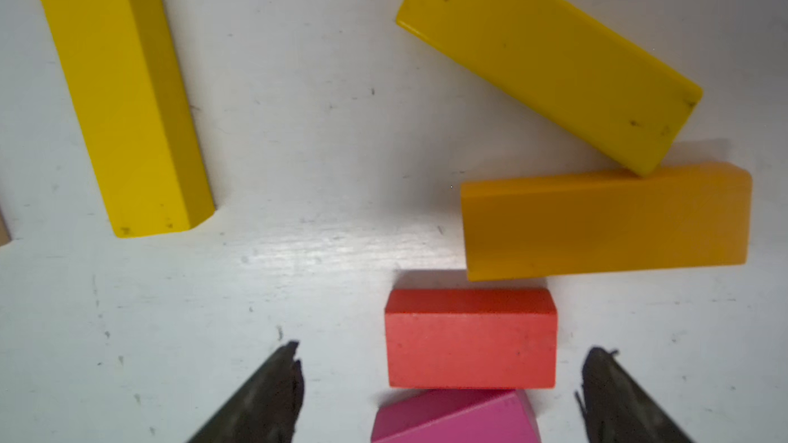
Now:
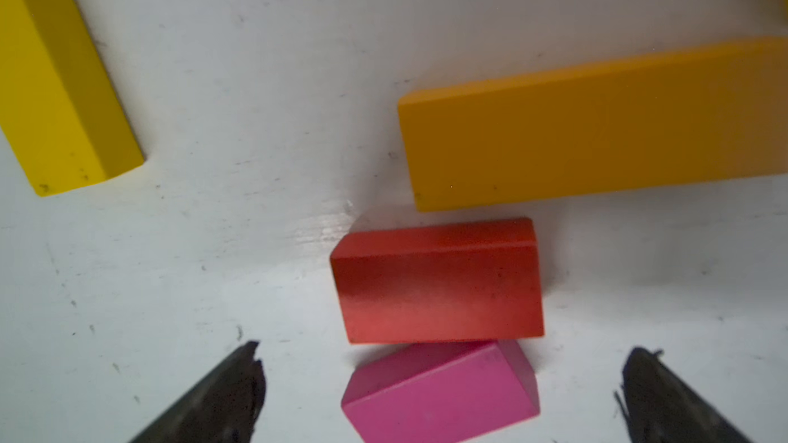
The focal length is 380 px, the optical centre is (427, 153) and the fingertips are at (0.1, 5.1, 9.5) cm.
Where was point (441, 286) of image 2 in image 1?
[476, 342]
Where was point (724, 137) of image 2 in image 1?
[701, 242]
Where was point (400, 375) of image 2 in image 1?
[428, 415]
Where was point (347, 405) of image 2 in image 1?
[377, 441]
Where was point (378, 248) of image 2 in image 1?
[425, 306]
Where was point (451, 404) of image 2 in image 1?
out of view
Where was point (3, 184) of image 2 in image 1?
[62, 217]
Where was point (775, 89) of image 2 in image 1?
[737, 212]
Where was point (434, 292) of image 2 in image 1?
[469, 346]
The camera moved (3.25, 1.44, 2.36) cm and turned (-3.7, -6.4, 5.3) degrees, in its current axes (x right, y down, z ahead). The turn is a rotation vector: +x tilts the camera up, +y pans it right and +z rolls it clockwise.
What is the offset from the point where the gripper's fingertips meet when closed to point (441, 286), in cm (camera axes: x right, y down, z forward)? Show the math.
In image 1: (476, 342)
Lens distortion: small
Without the rotation = (476, 342) rotated by (3.7, 6.4, -5.3) degrees = (534, 309)
Disparity in x = 534 - 441 = 93 px
Pixels from centre = 534 - 427 = 107 px
Depth = (focal length · move right - pixels from centre · move ahead) / disparity = (380 · 3.25 - 107 · 2.36) / 93 = (1235 - 252.52) / 93 = 982.48 / 93 = 10.6 cm
Right of the camera ≈ 0.4 cm
Down from the camera ≈ 3.5 cm
Offset = (right, down, depth) - fingertips = (0.4, 3.5, 10.6) - (0.1, 5.1, 9.5) = (0.3, -1.6, 1.1) cm
Is that point where the fingertips would close? no
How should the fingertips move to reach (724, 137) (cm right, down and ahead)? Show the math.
In image 1: (701, 242)
Lens distortion: small, but non-square pixels can throw off triangulation
Depth ≈ 8.7 cm
Right of the camera = (x - centre x) · depth / focal length = (724 - 427) · 8.7 / 380 = 6.8 cm
Down from the camera = (y - centre y) · depth / focal length = (137 - 153) · 8.7 / 380 = -0.4 cm
Offset = (right, down, depth) - fingertips = (6.8, -0.4, 8.7) - (0.1, 5.1, 9.5) = (6.7, -5.5, -0.8) cm
Is that point where the fingertips would close? no
